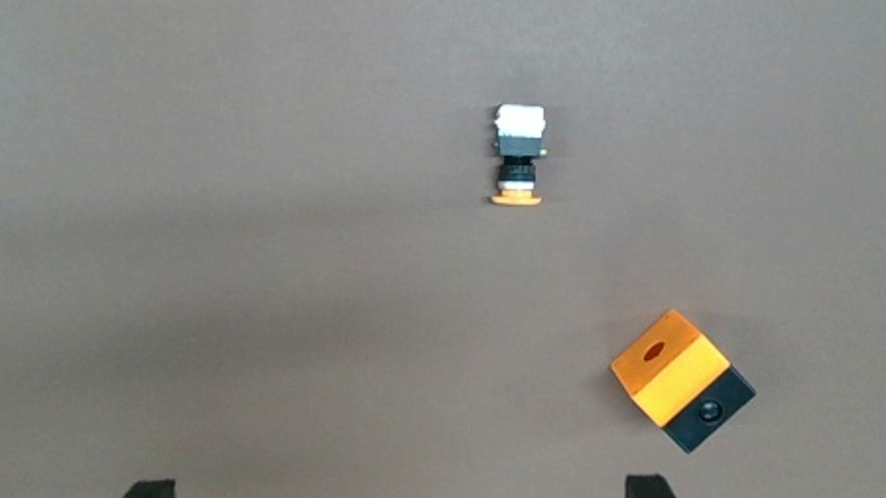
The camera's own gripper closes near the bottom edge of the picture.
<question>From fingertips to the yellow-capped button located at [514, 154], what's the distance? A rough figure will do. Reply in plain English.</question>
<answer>Distance is 0.44m.</answer>
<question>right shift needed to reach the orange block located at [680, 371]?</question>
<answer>Yes.</answer>
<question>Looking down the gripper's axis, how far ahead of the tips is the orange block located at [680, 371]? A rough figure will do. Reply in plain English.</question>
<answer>Approximately 0.39m.</answer>
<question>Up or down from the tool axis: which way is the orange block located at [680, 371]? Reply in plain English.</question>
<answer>You'd move down.</answer>
